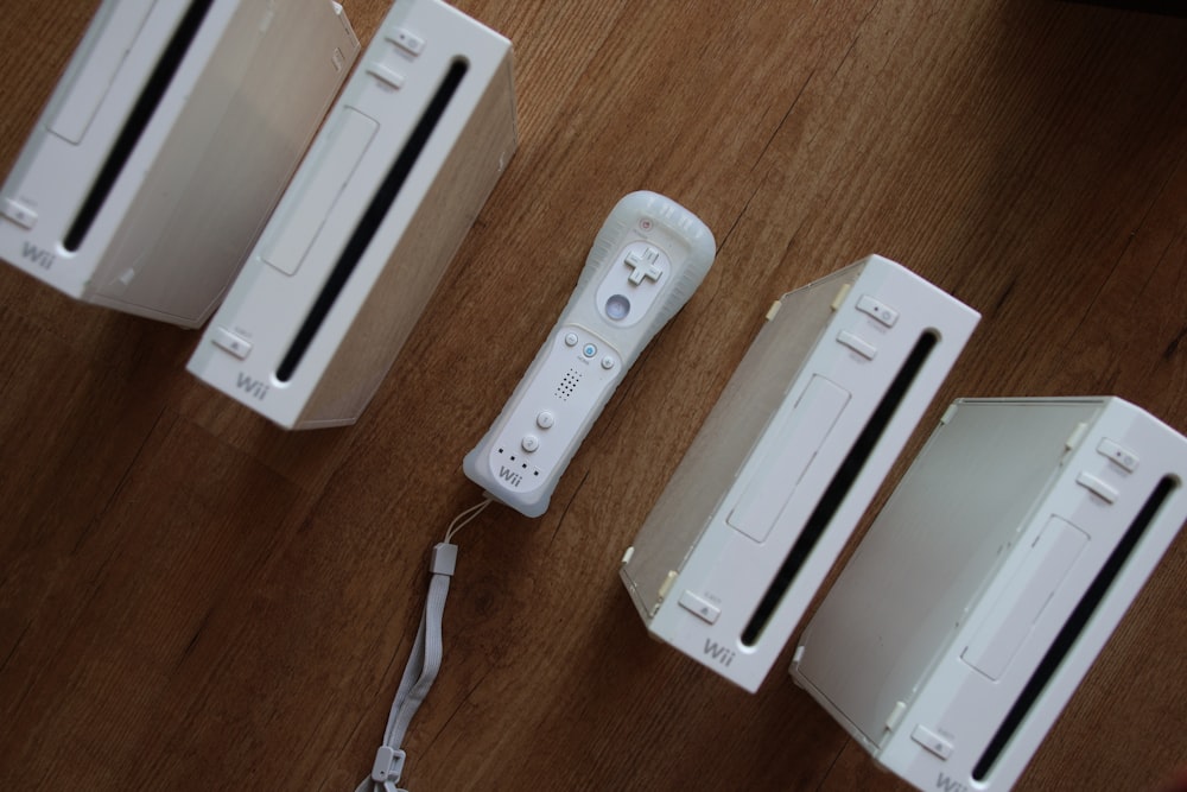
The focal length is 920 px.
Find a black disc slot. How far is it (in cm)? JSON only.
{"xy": [372, 221], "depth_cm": 33.9}
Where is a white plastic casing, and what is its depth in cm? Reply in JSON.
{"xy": [791, 462], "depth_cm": 32.3}
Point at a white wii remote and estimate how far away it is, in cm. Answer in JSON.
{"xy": [592, 347], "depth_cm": 40.8}
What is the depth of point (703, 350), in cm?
46.1
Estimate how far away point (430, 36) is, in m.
0.321
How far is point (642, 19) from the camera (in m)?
0.455
